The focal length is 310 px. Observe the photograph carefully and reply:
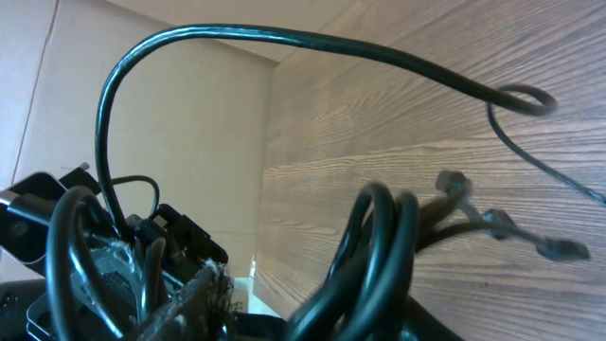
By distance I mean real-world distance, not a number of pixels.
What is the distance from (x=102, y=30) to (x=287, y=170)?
2.212ft

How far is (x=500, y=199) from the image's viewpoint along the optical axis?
15.16 inches

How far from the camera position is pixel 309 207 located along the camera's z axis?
0.786 meters

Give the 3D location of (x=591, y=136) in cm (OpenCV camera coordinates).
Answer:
(30.2, -3.3, 31.6)

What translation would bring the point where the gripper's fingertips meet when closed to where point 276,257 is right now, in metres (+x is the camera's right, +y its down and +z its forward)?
(-0.072, 0.228, 0.822)

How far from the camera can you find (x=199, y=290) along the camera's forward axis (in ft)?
0.248

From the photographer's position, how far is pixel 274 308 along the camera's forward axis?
2.914 ft

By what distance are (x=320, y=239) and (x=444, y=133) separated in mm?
380

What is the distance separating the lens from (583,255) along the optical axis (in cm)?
30.9

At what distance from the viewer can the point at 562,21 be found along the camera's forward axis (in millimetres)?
351

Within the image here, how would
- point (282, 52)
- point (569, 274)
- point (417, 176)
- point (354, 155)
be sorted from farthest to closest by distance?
point (282, 52)
point (354, 155)
point (417, 176)
point (569, 274)

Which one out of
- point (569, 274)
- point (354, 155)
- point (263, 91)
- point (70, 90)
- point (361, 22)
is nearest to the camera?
point (569, 274)

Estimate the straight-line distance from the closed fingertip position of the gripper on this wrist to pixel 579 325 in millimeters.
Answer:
370

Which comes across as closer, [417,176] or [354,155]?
[417,176]

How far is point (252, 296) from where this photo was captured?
104.5cm

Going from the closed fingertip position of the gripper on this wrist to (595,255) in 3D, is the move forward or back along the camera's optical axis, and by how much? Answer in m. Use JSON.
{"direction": "forward", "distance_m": 0.207}

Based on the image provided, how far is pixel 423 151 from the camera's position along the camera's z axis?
499 millimetres

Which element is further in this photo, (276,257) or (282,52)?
(282,52)

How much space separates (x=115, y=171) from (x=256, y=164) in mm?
438

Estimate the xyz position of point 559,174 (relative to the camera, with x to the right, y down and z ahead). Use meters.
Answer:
(0.285, 0.006, 0.335)

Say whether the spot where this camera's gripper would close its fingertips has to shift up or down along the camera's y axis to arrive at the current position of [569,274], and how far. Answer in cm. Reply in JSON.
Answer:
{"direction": "down", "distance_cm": 7.5}

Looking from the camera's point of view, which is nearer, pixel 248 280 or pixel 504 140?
pixel 504 140

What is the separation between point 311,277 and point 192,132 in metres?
0.598

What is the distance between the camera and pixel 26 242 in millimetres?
174

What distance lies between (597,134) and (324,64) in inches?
23.85

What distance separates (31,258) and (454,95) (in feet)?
1.670

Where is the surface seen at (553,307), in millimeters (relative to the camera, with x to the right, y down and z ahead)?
(270, 147, 324)
